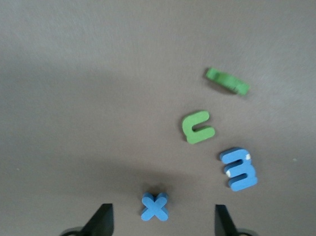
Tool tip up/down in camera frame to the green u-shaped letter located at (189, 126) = up
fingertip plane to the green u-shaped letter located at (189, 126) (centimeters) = 2
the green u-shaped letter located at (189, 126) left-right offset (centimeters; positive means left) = -2
